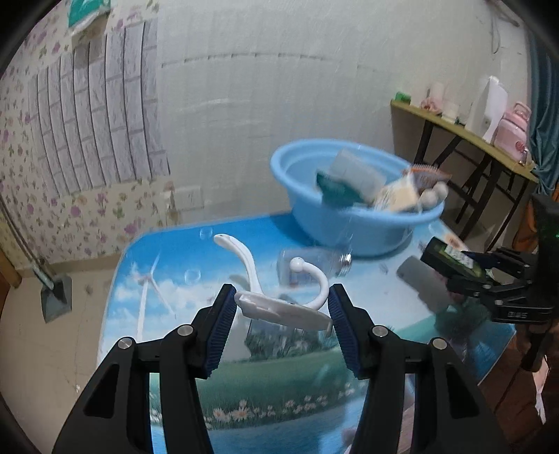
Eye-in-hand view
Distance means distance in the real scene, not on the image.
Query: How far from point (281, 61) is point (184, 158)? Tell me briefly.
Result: Somewhere around 47.2 cm.
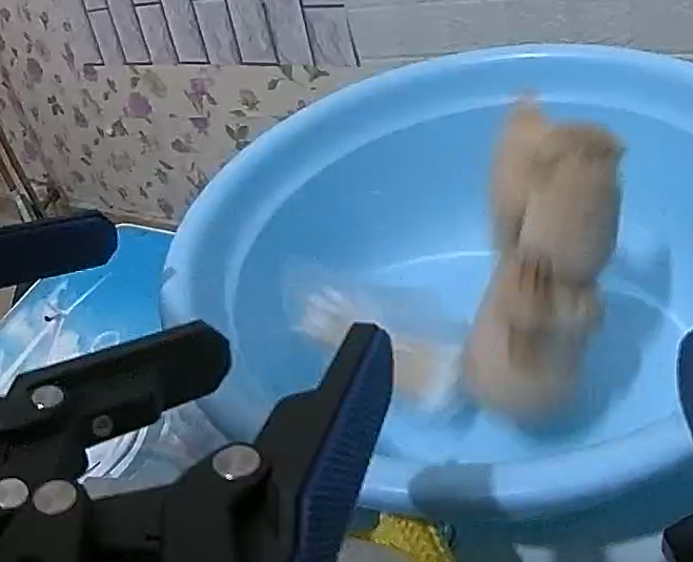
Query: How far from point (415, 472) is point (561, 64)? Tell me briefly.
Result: Somewhere around 23.5 cm.
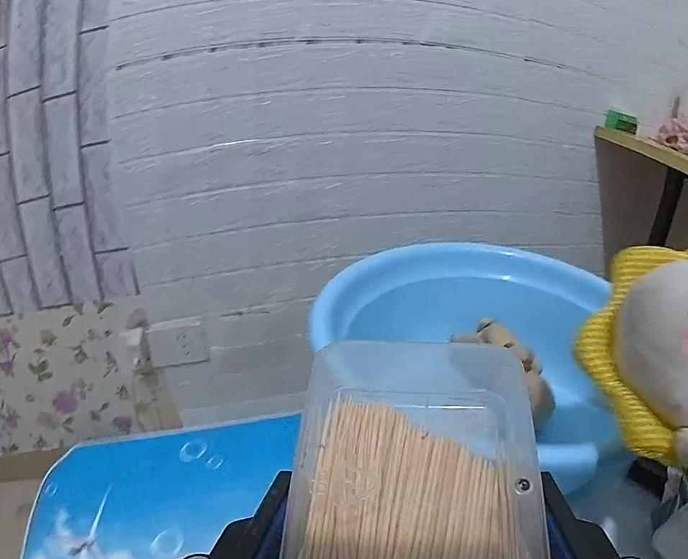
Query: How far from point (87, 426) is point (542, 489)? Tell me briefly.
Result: Somewhere around 103.1 cm.
